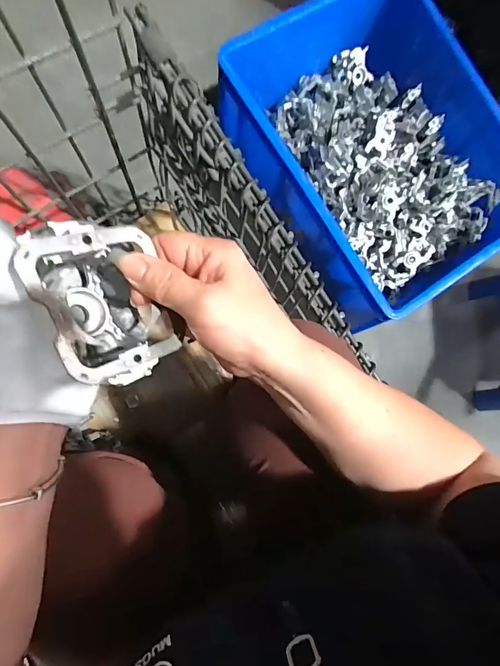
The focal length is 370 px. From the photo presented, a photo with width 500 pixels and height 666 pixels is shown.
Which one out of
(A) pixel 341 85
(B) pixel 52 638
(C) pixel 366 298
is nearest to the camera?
(B) pixel 52 638

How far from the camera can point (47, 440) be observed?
22.9cm

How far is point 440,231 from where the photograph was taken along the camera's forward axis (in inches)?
27.76

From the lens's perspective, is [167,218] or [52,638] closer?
[52,638]

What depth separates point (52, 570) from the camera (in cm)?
27.6

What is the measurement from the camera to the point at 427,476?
0.802 feet

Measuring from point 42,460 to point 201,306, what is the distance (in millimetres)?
140

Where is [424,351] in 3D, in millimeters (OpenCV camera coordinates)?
(450, 52, 904)

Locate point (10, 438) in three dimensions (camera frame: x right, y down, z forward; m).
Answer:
(-0.135, 0.061, 0.212)

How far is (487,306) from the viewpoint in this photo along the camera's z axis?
87.2 centimetres

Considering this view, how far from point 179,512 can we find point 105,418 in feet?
0.715

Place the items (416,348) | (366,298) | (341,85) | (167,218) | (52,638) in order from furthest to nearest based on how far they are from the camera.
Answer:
(416,348)
(341,85)
(167,218)
(366,298)
(52,638)

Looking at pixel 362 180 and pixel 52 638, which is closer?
pixel 52 638

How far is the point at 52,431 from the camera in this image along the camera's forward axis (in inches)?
9.16

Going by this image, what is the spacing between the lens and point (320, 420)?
0.806 feet

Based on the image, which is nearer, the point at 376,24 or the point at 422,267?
the point at 422,267

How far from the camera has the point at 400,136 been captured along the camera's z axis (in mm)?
757

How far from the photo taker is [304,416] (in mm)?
252

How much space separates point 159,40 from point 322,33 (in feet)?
1.623

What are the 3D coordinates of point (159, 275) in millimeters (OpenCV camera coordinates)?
(-50, -30, 215)

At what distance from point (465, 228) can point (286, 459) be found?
0.650m

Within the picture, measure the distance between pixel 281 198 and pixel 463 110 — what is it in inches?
16.28

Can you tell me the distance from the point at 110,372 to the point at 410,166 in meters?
0.799
